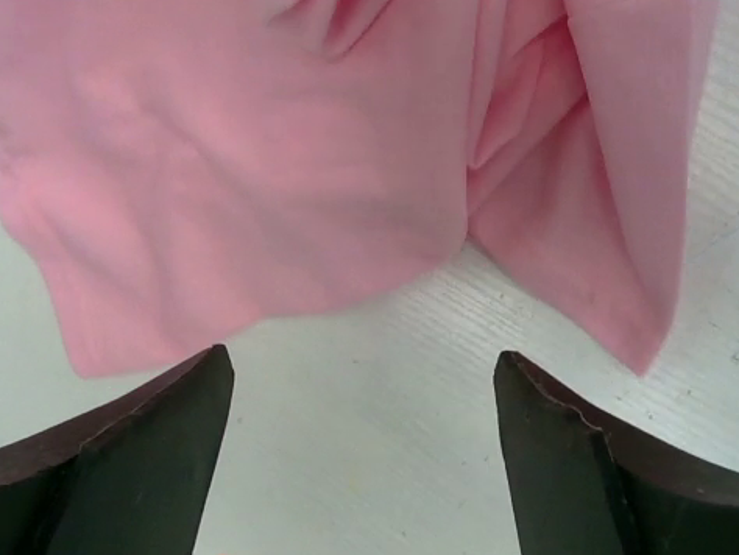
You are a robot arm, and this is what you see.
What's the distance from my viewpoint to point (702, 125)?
About 203 millimeters.
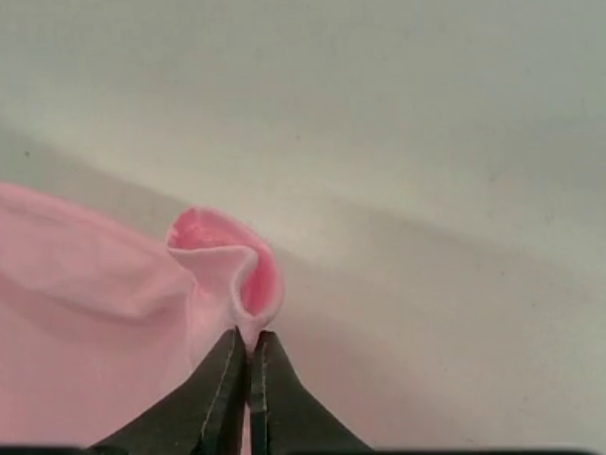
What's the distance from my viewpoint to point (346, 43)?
About 439 millimeters.
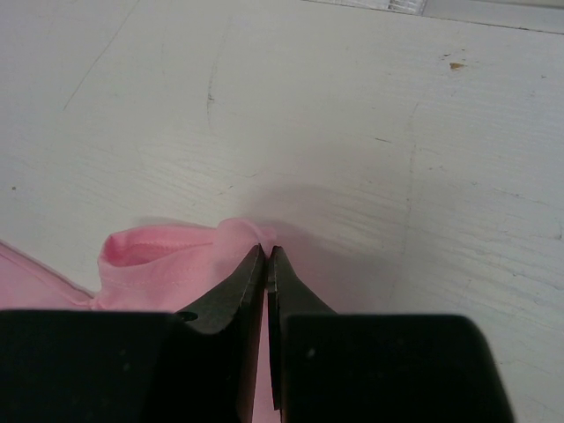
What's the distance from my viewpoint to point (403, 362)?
About 32 millimeters.
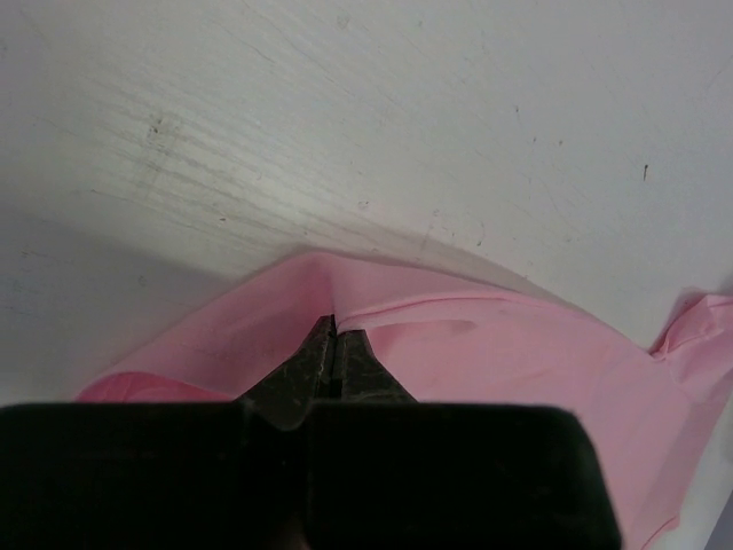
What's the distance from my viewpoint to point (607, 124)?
About 238 millimeters.
